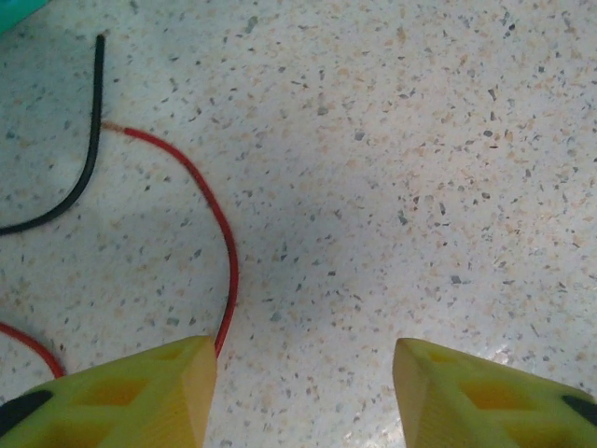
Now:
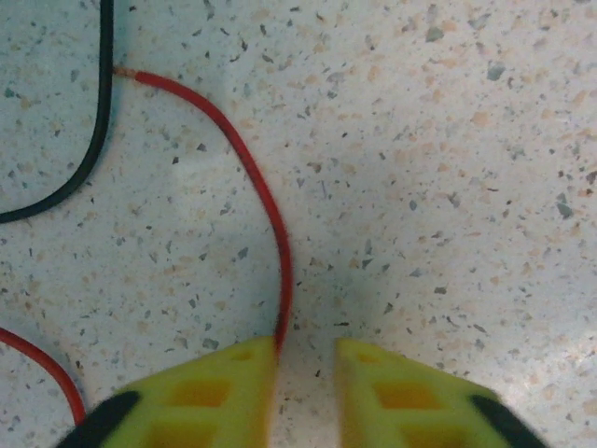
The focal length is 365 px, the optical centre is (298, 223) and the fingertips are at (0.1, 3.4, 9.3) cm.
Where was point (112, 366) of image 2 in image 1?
[91, 346]
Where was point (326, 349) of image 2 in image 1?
[257, 318]
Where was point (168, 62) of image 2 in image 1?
[142, 119]
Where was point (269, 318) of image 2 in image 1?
[217, 299]
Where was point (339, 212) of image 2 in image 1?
[264, 223]
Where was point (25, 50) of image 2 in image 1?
[26, 105]
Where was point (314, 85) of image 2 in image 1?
[247, 139]
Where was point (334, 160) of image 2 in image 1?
[260, 188]
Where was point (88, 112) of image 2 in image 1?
[78, 151]
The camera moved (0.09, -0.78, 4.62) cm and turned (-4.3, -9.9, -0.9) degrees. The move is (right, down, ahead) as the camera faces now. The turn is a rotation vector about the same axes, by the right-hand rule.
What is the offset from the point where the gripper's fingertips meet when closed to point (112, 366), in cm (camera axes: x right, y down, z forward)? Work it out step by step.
In image 1: (91, 346)
Lens distortion: small
With the camera's turn undone = (91, 346) rotated by (4.3, 9.9, 0.9) degrees = (169, 306)
Parallax in y = 306 - 366 = -60 px
Pixels from centre = 306 - 223 = 83 px
Depth = (focal length * move down - pixels from centre * move ahead) / parallax = (365 * (-0.78) - 83 * 4.62) / (-60) = (-284.7 - 383.46) / (-60) = -668.16 / (-60) = 11.1 cm
Right of the camera = (x - centre x) * depth / focal length = (112 - 298) * 11.1 / 365 = -5.7 cm
Down from the camera = (y - centre y) * depth / focal length = (366 - 223) * 11.1 / 365 = 4.3 cm
From the fingertips = (right, down, depth) - fingertips = (-5.7, 4.3, 11.1) - (0.1, 3.4, 9.3) = (-5.8, 0.9, 1.8) cm
Between the fingers? no
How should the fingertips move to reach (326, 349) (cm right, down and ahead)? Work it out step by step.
In image 1: (257, 318)
Lens distortion: small
With the camera's turn undone = (257, 318) rotated by (4.3, 9.9, 0.9) degrees = (319, 289)
Parallax in y = 289 - 349 = -60 px
Pixels from centre = 289 - 223 = 66 px
Depth = (focal length * move down - pixels from centre * move ahead) / parallax = (365 * (-0.78) - 66 * 4.62) / (-60) = (-284.7 - 304.92) / (-60) = -589.62 / (-60) = 9.8 cm
Right of the camera = (x - centre x) * depth / focal length = (326 - 298) * 9.8 / 365 = 0.8 cm
Down from the camera = (y - centre y) * depth / focal length = (349 - 223) * 9.8 / 365 = 3.4 cm
From the fingertips = (right, down, depth) - fingertips = (0.8, 3.4, 9.8) - (0.1, 3.4, 9.3) = (0.7, 0.0, 0.5) cm
Between the fingers? yes
